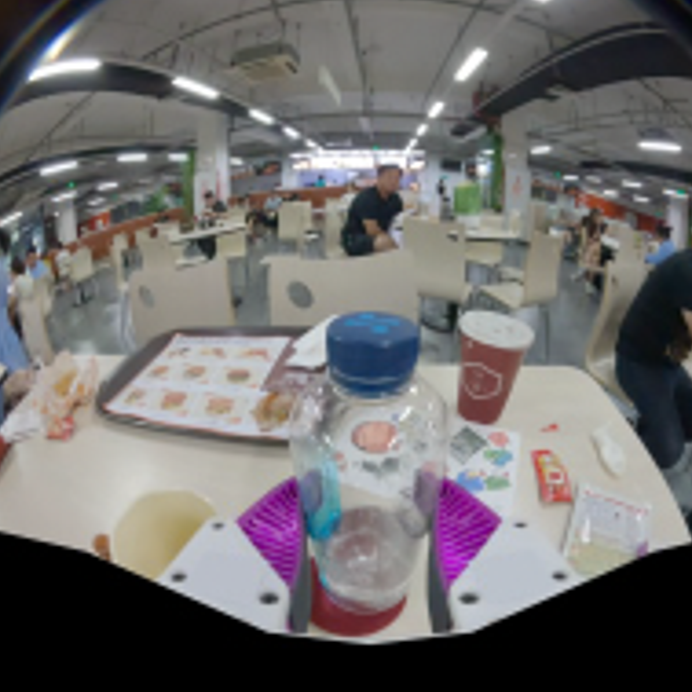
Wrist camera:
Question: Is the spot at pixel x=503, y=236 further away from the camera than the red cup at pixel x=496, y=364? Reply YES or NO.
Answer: YES

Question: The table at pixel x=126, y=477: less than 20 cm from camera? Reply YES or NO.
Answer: NO

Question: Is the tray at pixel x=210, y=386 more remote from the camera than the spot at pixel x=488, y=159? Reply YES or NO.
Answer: NO

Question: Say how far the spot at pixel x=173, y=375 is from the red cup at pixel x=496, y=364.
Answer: 499 mm

